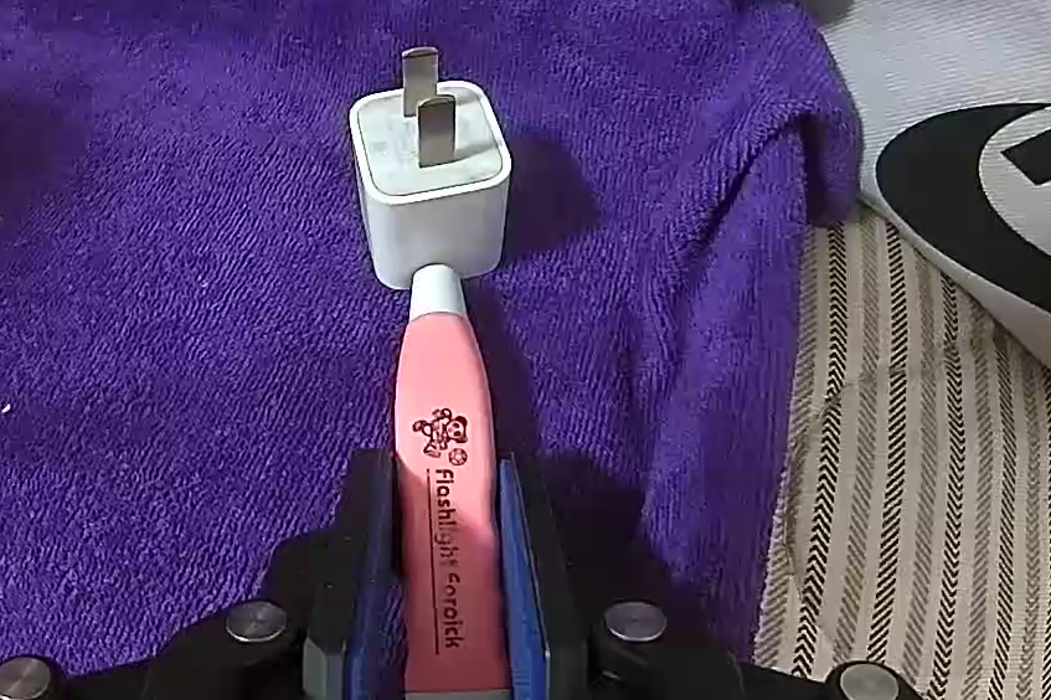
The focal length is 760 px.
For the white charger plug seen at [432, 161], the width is three centimetres.
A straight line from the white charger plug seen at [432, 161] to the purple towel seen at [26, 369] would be nine centimetres long.
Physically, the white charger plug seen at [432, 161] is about four centimetres in length.
